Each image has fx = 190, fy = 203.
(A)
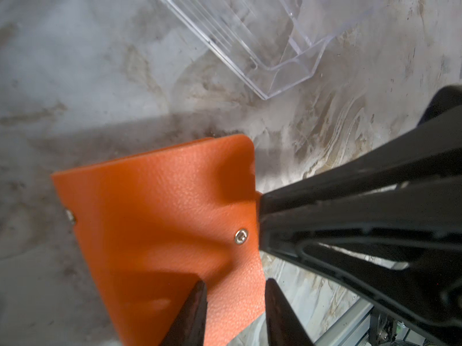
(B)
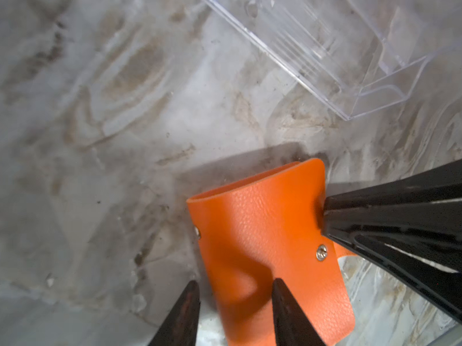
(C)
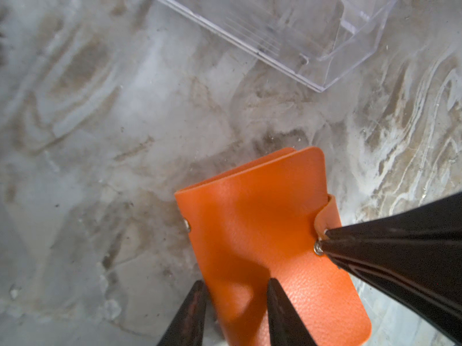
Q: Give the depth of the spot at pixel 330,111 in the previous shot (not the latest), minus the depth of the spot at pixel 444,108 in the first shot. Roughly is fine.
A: 40 millimetres.
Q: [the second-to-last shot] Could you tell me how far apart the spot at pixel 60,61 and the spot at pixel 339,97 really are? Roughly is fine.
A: About 138 millimetres.
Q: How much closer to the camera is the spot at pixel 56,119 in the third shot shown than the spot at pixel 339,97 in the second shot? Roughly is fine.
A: 38 millimetres.
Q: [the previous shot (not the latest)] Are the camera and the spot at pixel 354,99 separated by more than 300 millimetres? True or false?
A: False.
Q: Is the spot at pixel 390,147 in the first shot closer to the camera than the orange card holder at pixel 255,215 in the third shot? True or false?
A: True.
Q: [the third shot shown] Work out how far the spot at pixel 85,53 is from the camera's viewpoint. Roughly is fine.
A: About 85 millimetres.
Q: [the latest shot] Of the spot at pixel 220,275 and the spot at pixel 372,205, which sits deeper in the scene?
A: The spot at pixel 372,205.
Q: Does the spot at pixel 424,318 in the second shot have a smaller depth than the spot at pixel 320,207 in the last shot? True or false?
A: False.
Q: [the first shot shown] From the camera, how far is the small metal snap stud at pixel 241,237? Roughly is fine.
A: About 102 millimetres.
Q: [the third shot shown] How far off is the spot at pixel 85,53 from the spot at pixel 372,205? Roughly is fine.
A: About 177 millimetres.
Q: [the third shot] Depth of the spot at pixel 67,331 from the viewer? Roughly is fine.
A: About 82 millimetres.
